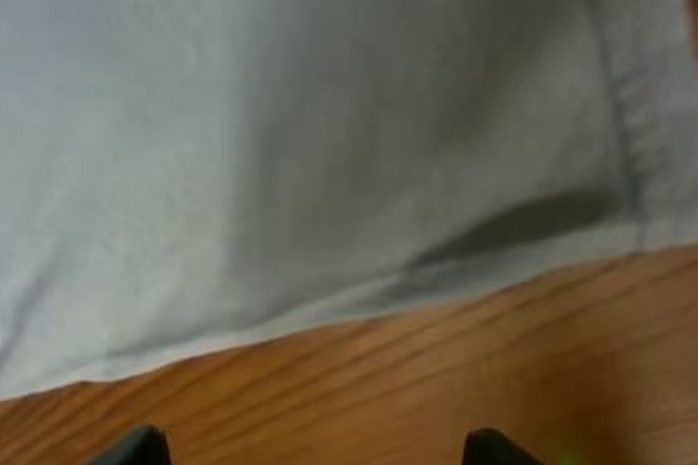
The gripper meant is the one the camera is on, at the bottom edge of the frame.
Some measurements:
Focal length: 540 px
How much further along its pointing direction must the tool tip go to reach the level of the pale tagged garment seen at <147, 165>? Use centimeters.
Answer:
Close to 5.9 cm.
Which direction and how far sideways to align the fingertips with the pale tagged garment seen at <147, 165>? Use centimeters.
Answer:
Just about 4.2 cm to the left.
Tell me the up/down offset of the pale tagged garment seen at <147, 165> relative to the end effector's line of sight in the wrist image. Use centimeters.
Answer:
It's 3.7 cm up.
